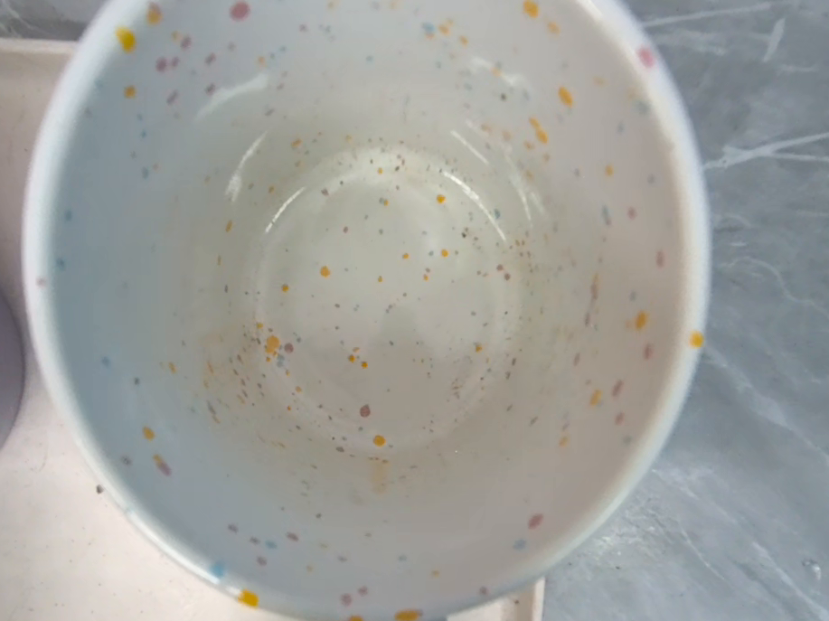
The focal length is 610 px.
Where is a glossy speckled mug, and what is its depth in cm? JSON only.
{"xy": [366, 199], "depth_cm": 16.4}
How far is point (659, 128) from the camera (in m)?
0.08
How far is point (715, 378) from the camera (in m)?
0.18
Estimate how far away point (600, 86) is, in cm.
8.3
